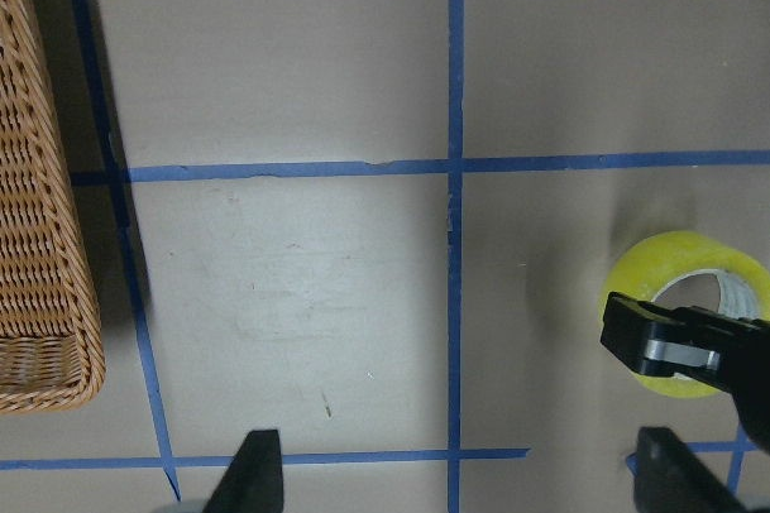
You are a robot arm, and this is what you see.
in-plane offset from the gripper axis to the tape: 15.0 cm to the right; 1.6 cm up.
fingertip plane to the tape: 24.4 cm.
